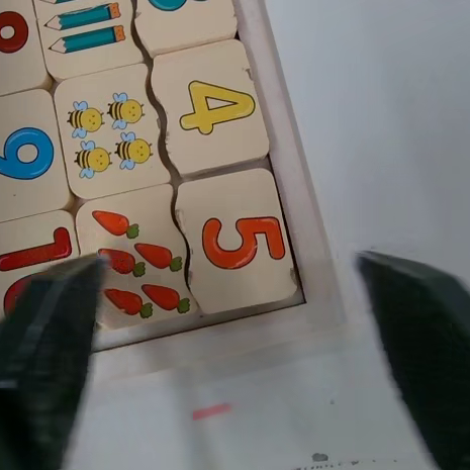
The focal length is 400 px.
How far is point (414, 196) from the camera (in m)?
0.110
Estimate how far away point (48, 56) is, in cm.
11.2
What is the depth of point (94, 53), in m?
0.112
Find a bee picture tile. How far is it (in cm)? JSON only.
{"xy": [108, 123], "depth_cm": 11.0}
